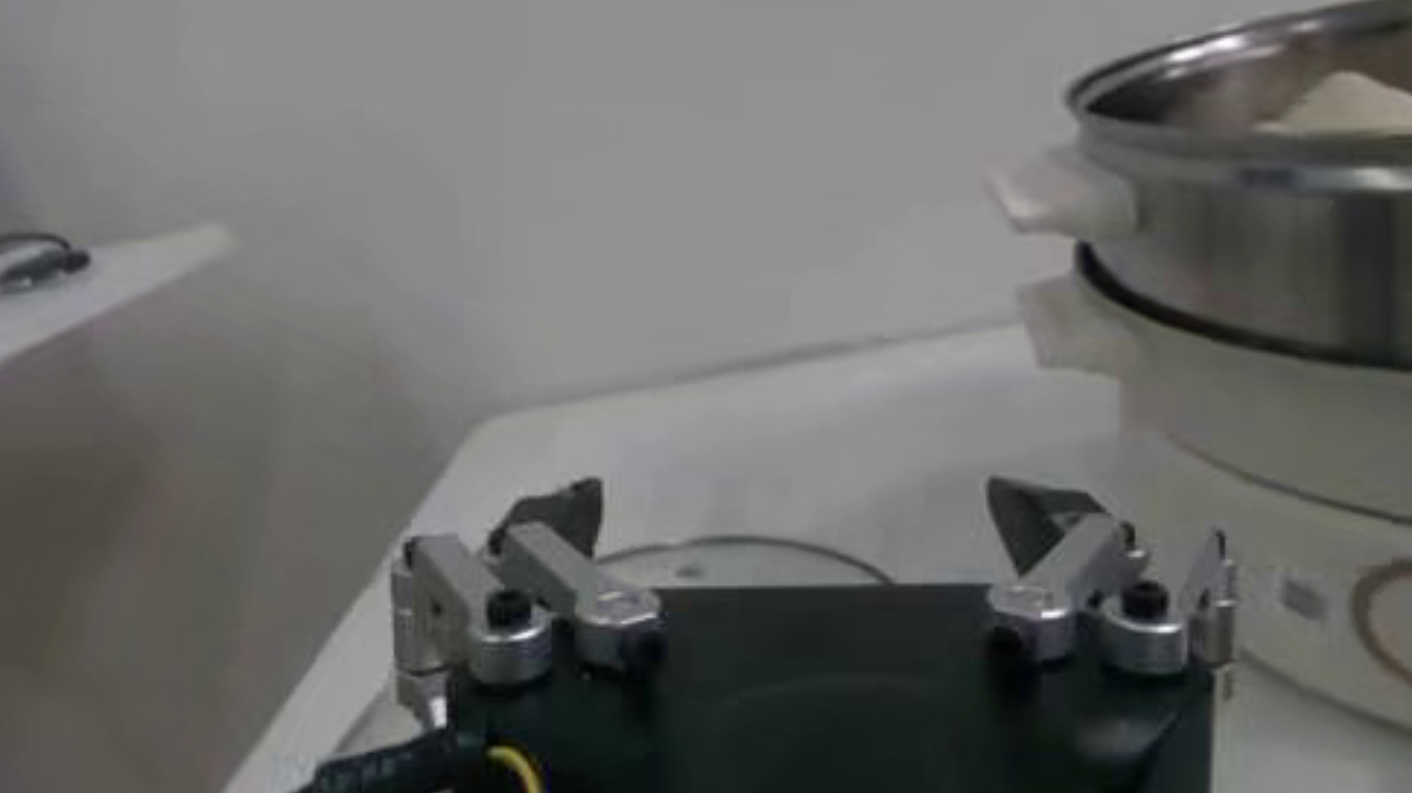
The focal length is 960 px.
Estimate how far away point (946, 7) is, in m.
0.684
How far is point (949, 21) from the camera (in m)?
0.688
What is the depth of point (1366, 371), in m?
0.283
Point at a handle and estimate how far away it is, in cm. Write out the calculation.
Location: (1060, 193)
Opposite edges: (990, 193), (1133, 193)
Span in the image = 1133 - 990 = 143 px
Real span ≈ 5.4 cm
Depth = focal length · real span / span in the image = 960 · 5.4 / 143 = 36.3 cm
